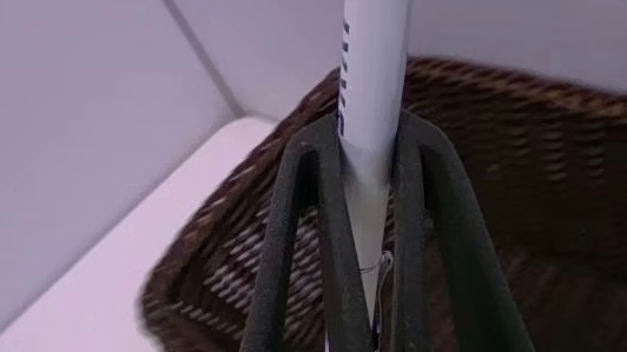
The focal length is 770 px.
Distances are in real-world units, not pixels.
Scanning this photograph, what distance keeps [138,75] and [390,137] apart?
1.729ft

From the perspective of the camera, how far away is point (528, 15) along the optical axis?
1.138 feet

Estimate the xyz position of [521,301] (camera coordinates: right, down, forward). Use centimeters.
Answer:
(10.7, 6.5, 39.8)

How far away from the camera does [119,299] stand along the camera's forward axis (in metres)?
0.55

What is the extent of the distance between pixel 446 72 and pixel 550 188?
0.08 metres

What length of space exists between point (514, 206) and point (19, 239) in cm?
37.2

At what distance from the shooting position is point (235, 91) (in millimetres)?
649

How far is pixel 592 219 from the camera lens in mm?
374

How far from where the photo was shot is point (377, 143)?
0.11 m

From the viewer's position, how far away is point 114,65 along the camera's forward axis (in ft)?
1.95

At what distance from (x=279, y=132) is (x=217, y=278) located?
88 mm

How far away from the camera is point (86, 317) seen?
1.816 ft

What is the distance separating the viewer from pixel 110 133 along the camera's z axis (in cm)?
60.4

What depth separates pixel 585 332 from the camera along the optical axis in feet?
1.21

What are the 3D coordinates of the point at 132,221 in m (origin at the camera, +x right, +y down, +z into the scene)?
(-0.148, 0.037, 0.618)

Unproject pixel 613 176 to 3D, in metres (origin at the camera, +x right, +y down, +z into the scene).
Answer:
(0.134, 0.000, 0.347)
